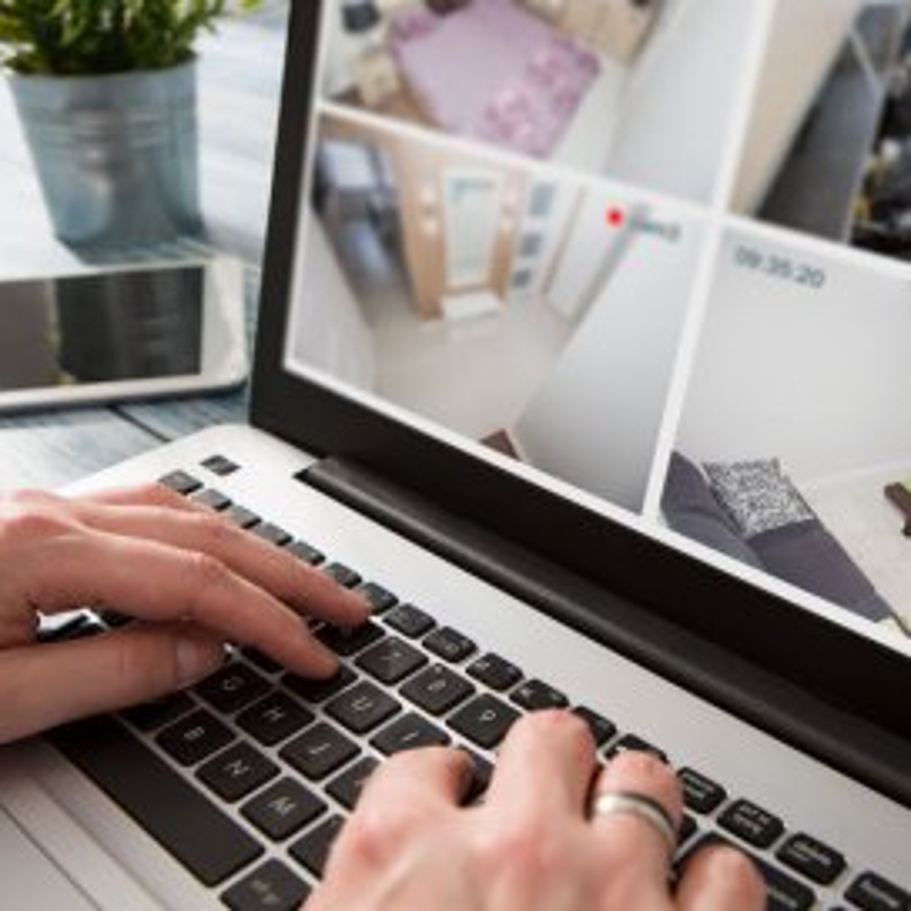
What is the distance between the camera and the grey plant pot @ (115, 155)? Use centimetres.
81.9 cm
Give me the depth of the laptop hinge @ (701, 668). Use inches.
19.9 in
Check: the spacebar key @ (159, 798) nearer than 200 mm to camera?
No
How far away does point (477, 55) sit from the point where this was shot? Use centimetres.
59.2 cm
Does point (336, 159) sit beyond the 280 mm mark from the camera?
Yes
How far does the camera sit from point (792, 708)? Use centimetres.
48.9 cm
